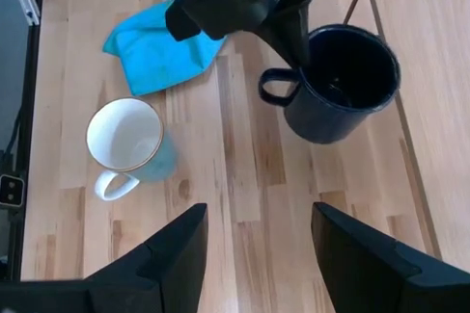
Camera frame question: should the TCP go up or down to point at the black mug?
up
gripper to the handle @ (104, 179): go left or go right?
left
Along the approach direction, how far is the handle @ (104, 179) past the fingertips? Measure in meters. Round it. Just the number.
0.26
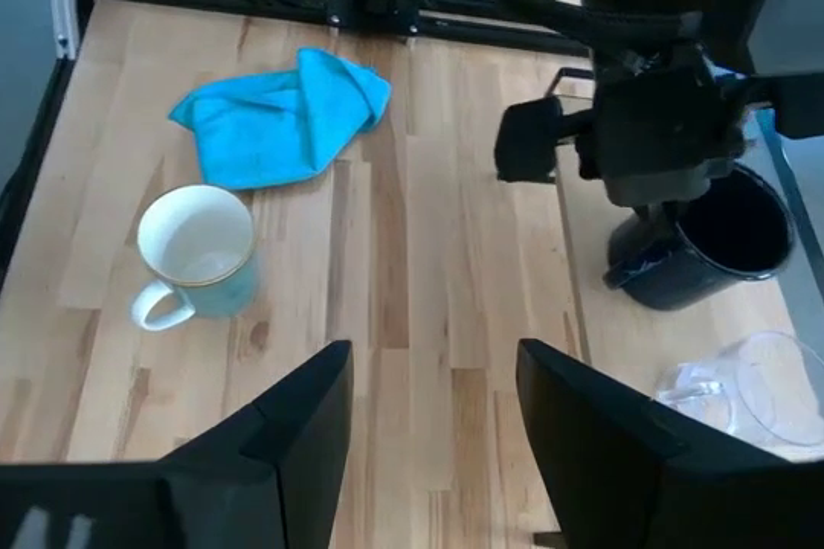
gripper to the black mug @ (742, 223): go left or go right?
right
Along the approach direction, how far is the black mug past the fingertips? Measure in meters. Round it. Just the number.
0.29
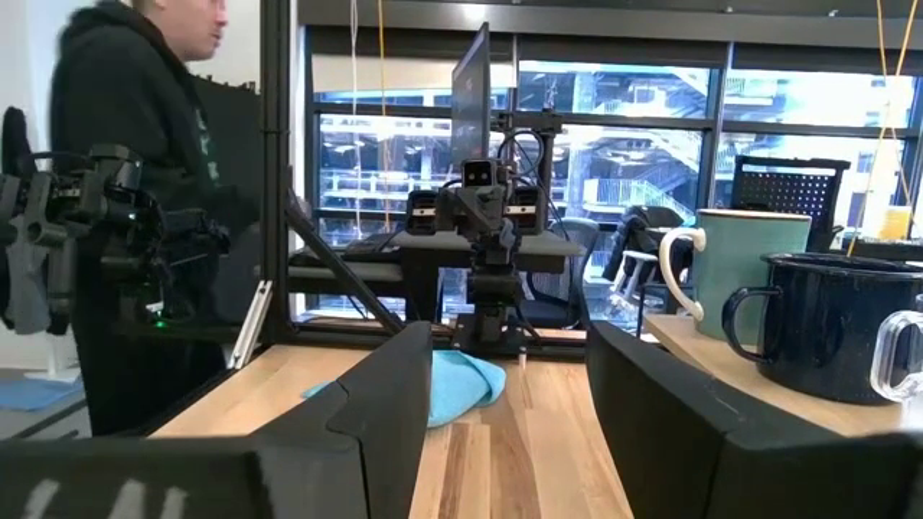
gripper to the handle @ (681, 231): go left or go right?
right
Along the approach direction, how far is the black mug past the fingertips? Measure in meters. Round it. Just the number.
0.18
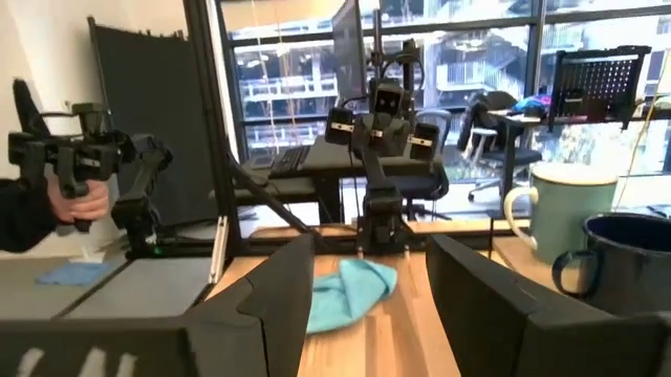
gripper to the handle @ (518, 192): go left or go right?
right
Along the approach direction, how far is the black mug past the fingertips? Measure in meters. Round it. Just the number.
0.18
